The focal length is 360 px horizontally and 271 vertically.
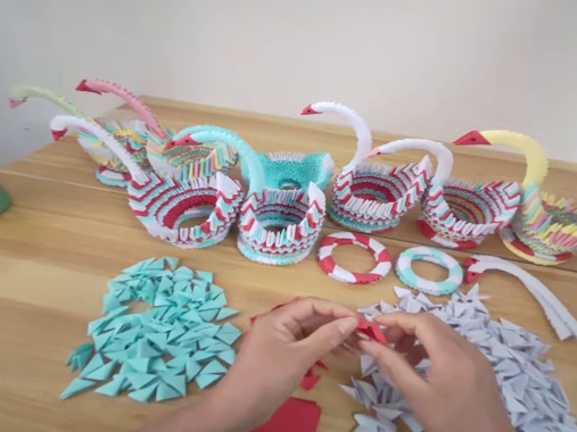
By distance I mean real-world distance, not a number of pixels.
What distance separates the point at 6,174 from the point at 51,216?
17.0cm

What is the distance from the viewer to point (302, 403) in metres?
0.360

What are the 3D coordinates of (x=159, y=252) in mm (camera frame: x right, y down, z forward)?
(-165, 59, 492)

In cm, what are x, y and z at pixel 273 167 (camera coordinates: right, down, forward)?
(-2.2, -10.2, 55.2)

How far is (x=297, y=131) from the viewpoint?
0.755 m

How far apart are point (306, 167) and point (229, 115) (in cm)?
33.3

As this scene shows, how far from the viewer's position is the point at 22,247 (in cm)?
48.4

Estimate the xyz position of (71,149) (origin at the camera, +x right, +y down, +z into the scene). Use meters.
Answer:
(-0.396, -0.166, 0.668)

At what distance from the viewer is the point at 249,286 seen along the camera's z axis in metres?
0.447

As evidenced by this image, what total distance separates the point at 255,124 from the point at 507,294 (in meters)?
0.617

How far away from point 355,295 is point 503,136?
31.4cm

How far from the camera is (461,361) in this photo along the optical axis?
0.263 metres

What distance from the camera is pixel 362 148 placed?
1.398 feet

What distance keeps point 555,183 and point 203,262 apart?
27.85 inches

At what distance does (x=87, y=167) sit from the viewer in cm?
61.1

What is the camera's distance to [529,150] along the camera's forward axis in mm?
413

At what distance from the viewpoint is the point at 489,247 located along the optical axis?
522mm
